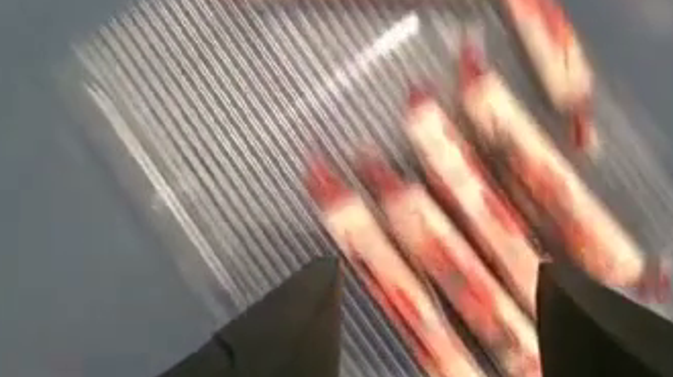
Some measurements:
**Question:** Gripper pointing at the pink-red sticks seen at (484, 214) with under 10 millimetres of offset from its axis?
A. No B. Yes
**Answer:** A. No

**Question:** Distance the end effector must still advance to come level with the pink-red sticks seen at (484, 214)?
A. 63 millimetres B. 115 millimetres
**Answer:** A. 63 millimetres

